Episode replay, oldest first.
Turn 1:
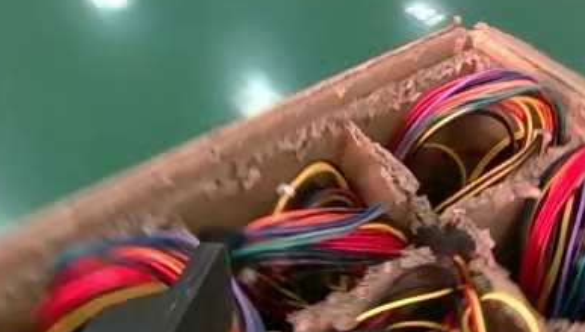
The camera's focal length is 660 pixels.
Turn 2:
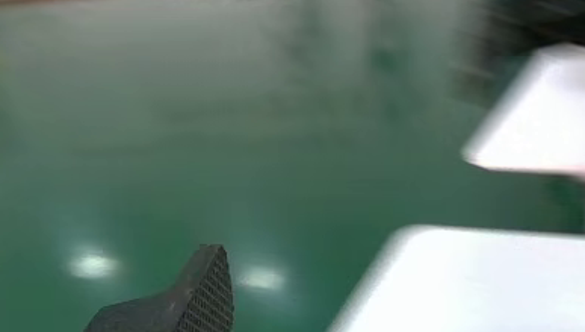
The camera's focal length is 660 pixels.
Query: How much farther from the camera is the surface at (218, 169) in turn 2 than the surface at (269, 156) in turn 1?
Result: 294.9 centimeters
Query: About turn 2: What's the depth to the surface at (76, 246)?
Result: 280.2 centimeters
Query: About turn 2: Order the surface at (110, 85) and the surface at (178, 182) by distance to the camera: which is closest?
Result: the surface at (178, 182)
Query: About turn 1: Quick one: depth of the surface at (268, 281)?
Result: 31.6 centimeters
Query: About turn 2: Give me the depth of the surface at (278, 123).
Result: 369.0 centimeters
